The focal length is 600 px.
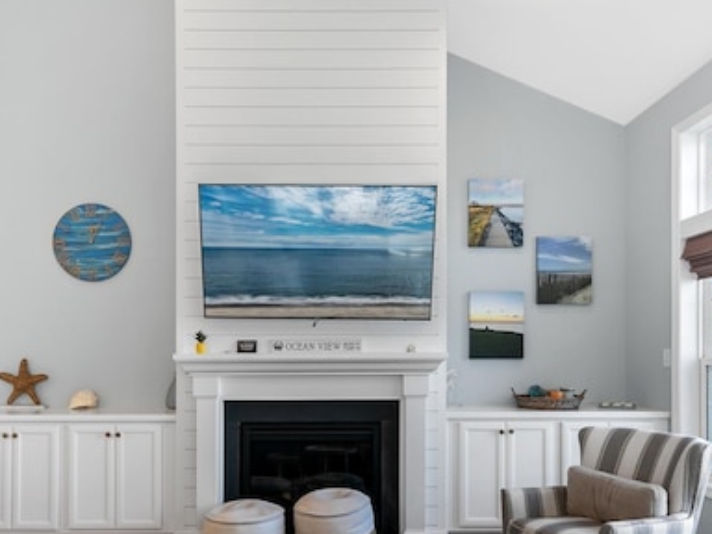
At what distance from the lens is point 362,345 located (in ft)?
12.0

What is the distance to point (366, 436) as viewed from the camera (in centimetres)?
360

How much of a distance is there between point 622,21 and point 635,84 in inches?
24.4

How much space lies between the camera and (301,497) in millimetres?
3466

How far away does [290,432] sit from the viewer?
3564mm

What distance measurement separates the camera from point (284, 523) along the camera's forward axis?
3241mm

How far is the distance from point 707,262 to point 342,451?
2.38 m

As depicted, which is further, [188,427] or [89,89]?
[89,89]

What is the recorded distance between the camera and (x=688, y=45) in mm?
3565

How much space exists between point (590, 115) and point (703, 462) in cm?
272

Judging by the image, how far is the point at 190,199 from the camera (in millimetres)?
3630

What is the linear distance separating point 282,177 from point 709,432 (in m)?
2.99

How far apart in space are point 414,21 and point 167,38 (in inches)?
68.5

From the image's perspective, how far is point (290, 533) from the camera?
139 inches

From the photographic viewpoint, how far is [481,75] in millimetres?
4522

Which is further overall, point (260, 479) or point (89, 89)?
point (89, 89)

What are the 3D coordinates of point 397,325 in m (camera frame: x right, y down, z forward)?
(0.25, 0.37, 3.71)

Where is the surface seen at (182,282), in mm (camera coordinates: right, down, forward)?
(-1063, 103, 3608)

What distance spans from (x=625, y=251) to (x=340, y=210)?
218 cm

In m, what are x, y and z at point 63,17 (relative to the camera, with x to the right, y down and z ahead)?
(-2.05, -1.73, 4.28)
